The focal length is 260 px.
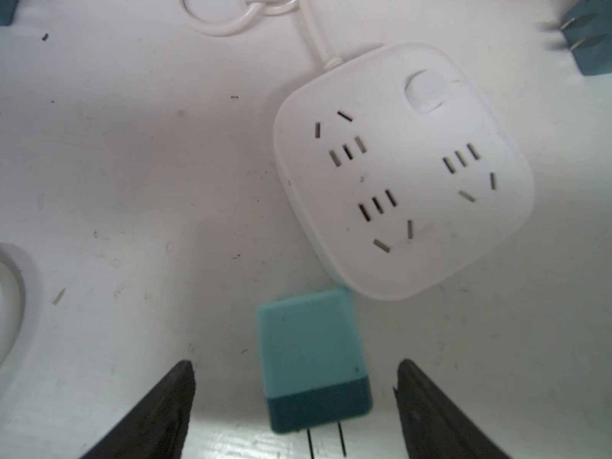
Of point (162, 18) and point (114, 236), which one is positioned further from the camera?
point (162, 18)

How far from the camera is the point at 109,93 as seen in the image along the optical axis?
140 millimetres

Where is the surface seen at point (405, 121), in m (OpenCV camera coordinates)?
(0.044, -0.045, 0.115)

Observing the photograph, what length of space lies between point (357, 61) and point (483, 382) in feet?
0.51

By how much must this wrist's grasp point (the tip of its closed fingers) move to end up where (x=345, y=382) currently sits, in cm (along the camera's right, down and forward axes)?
(2.0, 0.6, 0.5)

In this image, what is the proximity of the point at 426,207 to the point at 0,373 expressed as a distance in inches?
8.05

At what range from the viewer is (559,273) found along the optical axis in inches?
5.45

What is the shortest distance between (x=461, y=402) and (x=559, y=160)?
134 millimetres

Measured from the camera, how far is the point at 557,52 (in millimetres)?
161

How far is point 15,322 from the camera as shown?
117 millimetres

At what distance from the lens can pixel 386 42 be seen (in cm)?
15.6

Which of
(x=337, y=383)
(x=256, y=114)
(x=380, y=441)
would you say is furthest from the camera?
(x=256, y=114)

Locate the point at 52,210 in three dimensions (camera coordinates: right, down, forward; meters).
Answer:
(-0.132, -0.009, 0.128)

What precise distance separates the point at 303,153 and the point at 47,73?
16.0 cm

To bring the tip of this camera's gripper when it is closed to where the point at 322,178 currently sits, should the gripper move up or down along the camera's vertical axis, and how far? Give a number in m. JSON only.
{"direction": "up", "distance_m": 0.069}

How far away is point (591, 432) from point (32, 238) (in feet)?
0.94

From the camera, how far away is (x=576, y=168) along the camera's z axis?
0.490ft

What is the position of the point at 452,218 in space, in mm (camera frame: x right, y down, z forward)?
(60, -4, 108)

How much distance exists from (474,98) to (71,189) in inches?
7.99

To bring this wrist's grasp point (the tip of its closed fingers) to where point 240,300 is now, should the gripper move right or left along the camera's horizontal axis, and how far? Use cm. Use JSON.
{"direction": "left", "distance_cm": 2.8}

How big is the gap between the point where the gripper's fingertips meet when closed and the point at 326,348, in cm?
1.6

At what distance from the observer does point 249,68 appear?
0.15 meters

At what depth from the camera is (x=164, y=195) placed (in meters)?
0.13

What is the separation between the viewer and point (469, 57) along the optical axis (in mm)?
157

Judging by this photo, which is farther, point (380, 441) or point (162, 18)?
point (162, 18)

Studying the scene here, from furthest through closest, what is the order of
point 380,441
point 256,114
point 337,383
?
1. point 256,114
2. point 380,441
3. point 337,383

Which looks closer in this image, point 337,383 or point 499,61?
point 337,383
